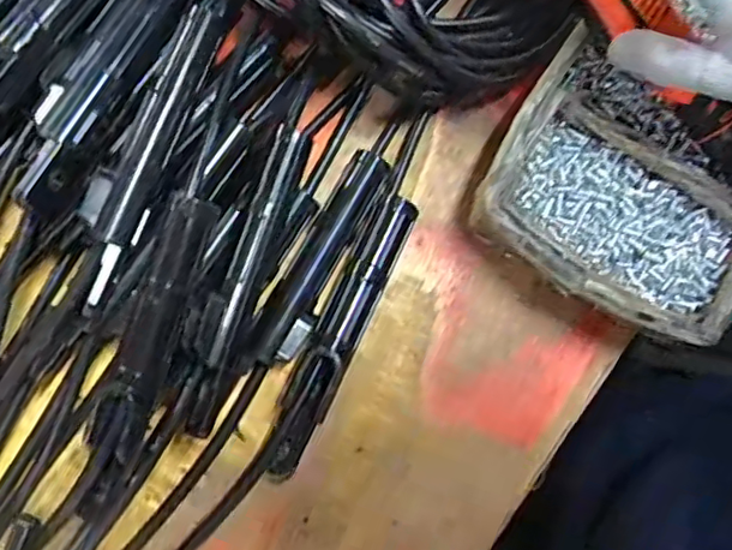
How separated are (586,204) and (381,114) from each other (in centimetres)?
15.4

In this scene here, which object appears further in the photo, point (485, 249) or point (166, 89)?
point (485, 249)

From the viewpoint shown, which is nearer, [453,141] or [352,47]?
[352,47]

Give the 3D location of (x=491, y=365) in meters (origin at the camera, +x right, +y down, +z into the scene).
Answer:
(0.084, 0.061, 0.472)

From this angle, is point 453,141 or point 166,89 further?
point 453,141

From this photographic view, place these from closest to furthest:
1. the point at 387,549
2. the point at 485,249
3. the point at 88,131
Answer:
the point at 88,131
the point at 387,549
the point at 485,249

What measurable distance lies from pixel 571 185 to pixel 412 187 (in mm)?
107

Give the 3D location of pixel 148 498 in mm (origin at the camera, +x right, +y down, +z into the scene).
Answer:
(-136, 140, 442)

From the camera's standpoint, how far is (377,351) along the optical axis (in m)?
0.470

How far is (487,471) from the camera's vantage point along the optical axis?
1.488 ft

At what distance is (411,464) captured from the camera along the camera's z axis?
1.491 ft

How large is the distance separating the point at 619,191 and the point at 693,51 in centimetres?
10.5

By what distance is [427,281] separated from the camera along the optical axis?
483 mm

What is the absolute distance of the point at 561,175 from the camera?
0.465 metres

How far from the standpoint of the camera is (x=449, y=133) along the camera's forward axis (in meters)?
0.501

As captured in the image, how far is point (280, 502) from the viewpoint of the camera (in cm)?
44.4

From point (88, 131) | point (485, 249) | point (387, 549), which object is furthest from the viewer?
point (485, 249)

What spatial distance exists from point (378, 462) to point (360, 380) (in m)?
0.054

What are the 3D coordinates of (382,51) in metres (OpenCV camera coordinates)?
(0.010, -0.137, 0.432)

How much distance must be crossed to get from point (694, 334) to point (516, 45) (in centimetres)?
22.5

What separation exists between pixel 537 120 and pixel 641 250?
11.1cm

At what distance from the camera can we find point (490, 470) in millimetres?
454

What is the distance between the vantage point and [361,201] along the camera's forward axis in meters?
0.465
